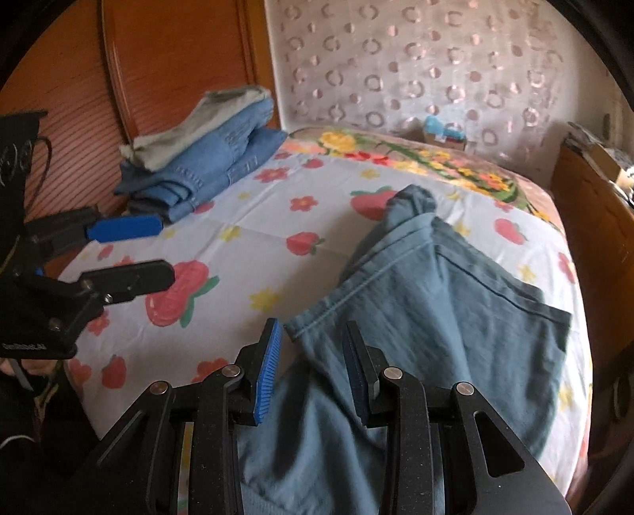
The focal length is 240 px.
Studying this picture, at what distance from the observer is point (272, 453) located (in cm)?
10.2

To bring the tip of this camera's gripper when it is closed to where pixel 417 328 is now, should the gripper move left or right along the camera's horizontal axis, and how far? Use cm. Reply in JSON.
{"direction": "right", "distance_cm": 6.5}

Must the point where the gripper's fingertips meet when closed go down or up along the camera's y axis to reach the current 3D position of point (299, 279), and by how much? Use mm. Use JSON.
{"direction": "up", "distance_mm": 22}

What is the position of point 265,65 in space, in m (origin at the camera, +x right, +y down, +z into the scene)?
(-0.382, -1.672, 1.547)

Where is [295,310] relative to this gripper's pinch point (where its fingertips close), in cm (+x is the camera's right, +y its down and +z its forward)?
(-1.3, 0.0, 5.6)

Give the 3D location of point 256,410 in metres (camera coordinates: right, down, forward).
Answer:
(-0.017, 0.047, 0.067)

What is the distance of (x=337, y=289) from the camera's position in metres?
0.162

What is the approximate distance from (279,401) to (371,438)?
5.8 cm

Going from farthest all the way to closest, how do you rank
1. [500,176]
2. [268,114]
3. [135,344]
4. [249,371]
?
[500,176]
[268,114]
[135,344]
[249,371]

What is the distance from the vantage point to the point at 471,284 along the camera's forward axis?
0.180 m

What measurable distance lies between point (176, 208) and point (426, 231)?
0.934 feet

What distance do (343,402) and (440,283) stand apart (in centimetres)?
11.6

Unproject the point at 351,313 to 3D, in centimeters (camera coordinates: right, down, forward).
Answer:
(2.6, 3.2, 14.9)

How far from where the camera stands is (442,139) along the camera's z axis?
1.365 meters

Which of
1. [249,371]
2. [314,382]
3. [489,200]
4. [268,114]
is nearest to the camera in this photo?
[249,371]

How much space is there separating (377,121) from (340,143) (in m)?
0.873

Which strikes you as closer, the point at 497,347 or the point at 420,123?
the point at 497,347

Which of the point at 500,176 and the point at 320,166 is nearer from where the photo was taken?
the point at 320,166

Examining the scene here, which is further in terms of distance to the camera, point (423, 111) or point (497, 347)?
point (423, 111)

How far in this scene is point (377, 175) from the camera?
32.3 cm

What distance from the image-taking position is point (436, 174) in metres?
0.890

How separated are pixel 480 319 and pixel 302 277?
154 mm

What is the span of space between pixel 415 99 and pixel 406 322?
1938 millimetres

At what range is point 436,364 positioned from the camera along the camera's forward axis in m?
0.121

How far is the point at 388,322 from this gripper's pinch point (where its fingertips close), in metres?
0.050

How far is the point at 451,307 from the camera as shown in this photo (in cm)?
16.5

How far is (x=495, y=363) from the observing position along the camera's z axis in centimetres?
13.0
